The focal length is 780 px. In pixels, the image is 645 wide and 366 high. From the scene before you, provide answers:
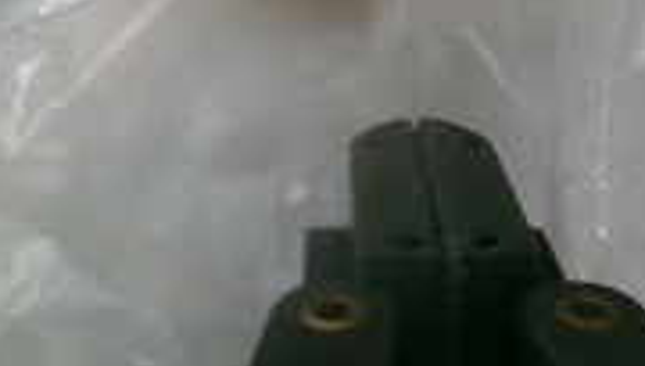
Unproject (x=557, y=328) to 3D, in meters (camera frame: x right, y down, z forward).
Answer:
(0.021, 0.013, 0.069)

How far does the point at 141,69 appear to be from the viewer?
0.110 meters

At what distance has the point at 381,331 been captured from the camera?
0.070 metres

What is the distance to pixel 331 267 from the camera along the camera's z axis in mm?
85

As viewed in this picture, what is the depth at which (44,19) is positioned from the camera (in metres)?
0.103

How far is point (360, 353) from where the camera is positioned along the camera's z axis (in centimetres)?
6.7

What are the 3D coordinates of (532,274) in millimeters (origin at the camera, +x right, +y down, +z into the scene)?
(21, 9, 79)

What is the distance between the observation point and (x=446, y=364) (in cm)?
7.9

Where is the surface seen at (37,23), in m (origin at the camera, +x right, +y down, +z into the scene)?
(-0.038, -0.021, 0.103)

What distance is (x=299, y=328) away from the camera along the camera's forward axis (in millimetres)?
70

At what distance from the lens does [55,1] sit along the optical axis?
0.339 ft

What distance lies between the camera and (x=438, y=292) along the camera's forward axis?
0.259 feet
